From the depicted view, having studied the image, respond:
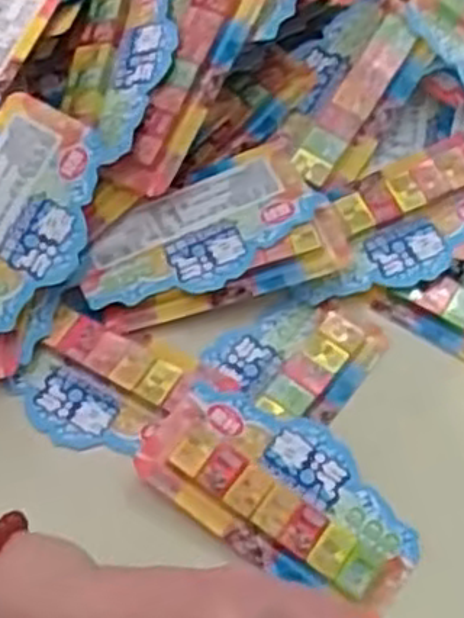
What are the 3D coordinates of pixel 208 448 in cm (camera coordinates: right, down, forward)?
(-1.2, 7.2, 48.2)

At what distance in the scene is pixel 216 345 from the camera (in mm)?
536

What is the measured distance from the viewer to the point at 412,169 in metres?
0.574

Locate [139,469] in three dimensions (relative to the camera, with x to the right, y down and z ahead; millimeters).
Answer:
(-48, 84, 490)

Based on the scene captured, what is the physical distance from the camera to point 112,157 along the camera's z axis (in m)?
0.540

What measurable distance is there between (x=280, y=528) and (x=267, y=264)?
0.153 m

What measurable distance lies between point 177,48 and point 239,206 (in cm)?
9.9

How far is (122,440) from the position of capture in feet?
1.653

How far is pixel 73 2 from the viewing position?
0.575m

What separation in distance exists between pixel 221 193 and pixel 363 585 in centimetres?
24.0

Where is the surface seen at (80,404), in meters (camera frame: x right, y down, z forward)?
(-0.082, 0.052, 0.512)

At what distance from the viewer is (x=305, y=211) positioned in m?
0.554

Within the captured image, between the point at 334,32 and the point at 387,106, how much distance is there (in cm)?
6.1

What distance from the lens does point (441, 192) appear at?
1.862ft

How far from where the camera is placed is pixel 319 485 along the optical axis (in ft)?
1.611

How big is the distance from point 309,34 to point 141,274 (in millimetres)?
197

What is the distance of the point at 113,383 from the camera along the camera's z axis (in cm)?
51.4
